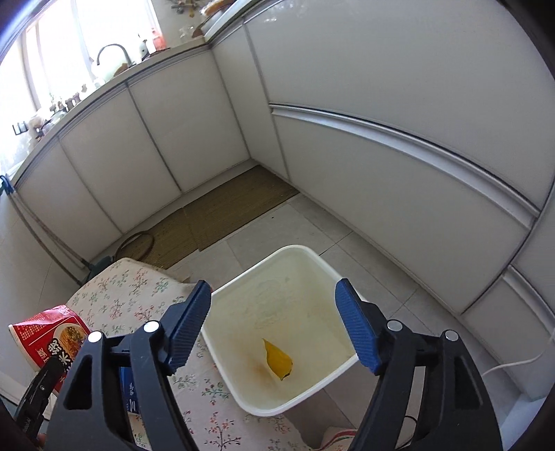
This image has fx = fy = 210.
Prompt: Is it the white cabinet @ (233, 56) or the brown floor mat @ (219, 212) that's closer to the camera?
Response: The white cabinet

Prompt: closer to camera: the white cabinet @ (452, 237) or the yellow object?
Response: The white cabinet

